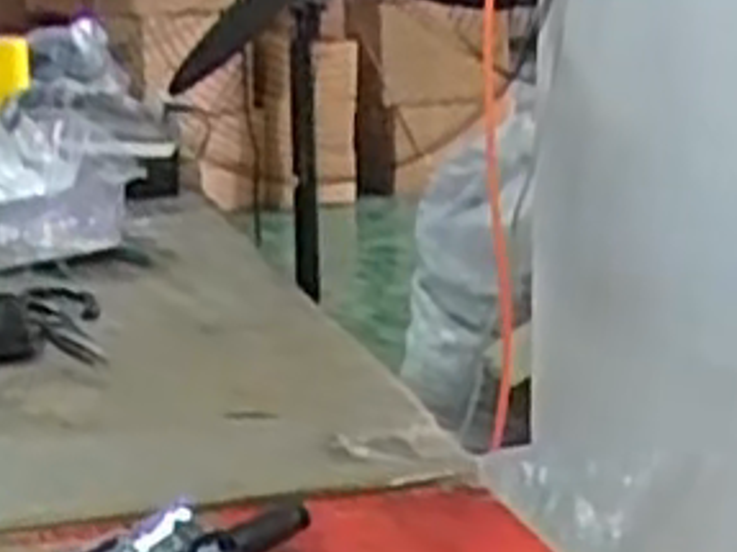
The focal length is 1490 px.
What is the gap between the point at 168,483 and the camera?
3.199ft

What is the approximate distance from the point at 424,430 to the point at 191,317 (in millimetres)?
347

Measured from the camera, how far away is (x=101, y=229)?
1551 mm

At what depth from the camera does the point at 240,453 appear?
3.279 feet

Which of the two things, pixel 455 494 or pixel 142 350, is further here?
pixel 142 350

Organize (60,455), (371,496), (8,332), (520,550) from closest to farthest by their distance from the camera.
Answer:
1. (520,550)
2. (371,496)
3. (60,455)
4. (8,332)

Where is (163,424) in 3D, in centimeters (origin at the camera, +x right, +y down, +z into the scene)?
(-14.4, 10.5, 103.7)

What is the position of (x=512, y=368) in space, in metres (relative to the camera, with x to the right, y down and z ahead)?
(0.265, 0.171, 2.760)

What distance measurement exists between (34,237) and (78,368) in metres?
0.432

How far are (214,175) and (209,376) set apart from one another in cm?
138.8

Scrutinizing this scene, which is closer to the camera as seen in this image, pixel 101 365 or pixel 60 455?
pixel 60 455

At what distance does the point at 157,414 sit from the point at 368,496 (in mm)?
220

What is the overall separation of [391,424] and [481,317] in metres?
1.979

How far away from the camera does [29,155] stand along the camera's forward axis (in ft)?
5.201

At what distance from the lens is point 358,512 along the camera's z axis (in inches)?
34.76

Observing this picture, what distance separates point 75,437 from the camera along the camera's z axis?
3.366 feet

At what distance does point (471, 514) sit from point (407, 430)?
0.140 metres

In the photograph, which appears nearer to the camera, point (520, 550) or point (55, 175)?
point (520, 550)

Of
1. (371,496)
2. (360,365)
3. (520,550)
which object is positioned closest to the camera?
(520,550)

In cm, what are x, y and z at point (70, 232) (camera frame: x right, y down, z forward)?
(-31.2, -4.6, 154.5)

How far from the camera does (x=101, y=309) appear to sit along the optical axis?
1353 mm

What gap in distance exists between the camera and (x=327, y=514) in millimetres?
872

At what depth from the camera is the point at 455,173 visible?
2987mm
